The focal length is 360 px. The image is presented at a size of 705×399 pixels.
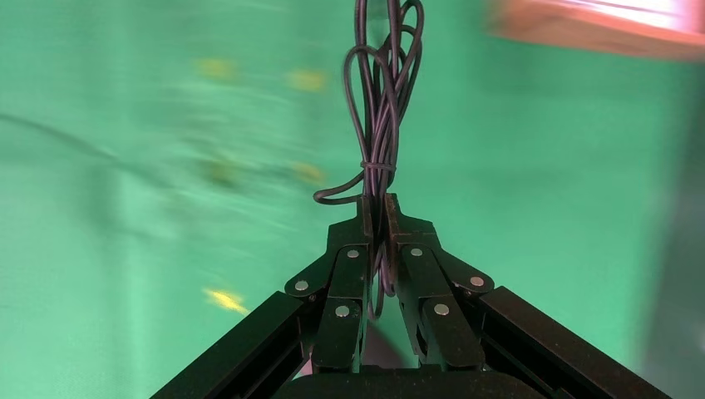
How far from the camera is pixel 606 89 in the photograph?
31.8cm

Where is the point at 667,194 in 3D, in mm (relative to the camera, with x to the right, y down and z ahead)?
(317, -9, 364)

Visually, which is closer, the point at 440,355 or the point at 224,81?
the point at 440,355

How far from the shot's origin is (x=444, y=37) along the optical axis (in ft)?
0.865

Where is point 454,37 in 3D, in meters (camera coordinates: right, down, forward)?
(0.073, -0.122, 0.266)

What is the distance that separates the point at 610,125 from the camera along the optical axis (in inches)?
12.84

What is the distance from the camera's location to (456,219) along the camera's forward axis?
295mm

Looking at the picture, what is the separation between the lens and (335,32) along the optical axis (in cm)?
23.9

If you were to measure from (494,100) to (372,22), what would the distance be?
11.5 cm

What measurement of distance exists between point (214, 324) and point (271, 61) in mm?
182

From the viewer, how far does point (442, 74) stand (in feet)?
0.880

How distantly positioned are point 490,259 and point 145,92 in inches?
11.24

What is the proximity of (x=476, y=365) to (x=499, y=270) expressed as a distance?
268 mm

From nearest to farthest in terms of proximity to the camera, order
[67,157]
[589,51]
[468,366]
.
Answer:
[468,366] < [67,157] < [589,51]

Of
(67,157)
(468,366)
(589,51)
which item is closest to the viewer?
(468,366)

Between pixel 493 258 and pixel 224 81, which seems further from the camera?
pixel 493 258

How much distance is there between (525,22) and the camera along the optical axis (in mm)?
279

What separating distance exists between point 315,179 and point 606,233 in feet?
0.952

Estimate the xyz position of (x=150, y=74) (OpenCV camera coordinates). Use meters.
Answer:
(-0.120, -0.076, 0.212)

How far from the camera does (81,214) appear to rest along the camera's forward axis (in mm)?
215

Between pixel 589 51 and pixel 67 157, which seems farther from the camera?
pixel 589 51

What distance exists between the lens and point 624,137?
1.093 feet

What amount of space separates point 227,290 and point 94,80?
150 millimetres
